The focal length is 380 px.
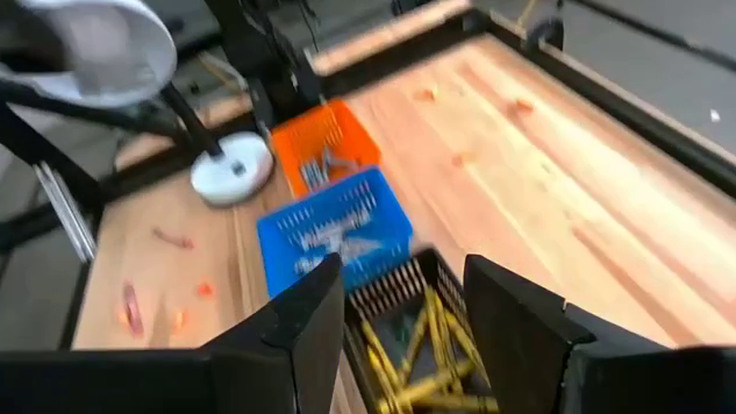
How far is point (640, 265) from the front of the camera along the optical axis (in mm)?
337

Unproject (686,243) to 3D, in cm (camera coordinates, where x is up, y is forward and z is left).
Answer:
(-3.4, 33.7, -29.3)

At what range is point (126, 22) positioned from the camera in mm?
375

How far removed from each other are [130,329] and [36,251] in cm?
31.0

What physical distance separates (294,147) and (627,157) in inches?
16.62

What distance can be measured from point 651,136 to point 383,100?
368 mm

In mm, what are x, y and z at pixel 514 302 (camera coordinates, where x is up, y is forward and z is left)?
(-19, 75, -29)

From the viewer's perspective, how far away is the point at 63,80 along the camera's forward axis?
38.5 centimetres

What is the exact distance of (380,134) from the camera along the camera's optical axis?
1.845 feet

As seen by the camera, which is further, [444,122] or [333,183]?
[444,122]

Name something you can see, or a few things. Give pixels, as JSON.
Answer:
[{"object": "black mesh basket", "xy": [420, 316]}]

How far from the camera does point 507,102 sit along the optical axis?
524 mm

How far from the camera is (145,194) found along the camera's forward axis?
25.01 inches

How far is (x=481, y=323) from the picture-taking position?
91mm

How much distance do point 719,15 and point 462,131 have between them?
2.123m

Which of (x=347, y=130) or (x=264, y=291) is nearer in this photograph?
(x=264, y=291)

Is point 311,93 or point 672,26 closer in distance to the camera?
point 311,93

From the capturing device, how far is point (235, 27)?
0.510 m
